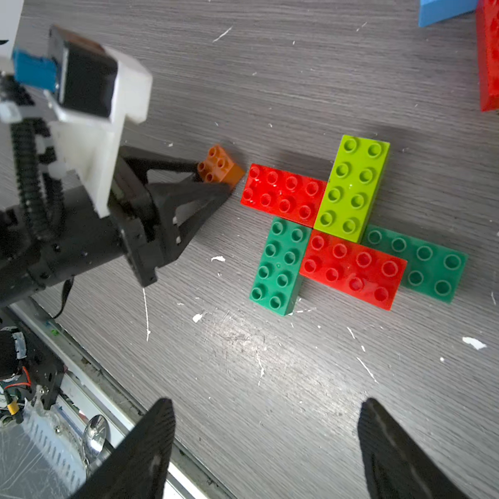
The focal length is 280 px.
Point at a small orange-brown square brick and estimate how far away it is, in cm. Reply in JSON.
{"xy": [219, 166], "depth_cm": 25.4}
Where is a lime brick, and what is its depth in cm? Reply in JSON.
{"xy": [355, 187], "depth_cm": 18.6}
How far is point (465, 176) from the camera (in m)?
0.193
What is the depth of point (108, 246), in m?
0.209
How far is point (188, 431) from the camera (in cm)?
28.5
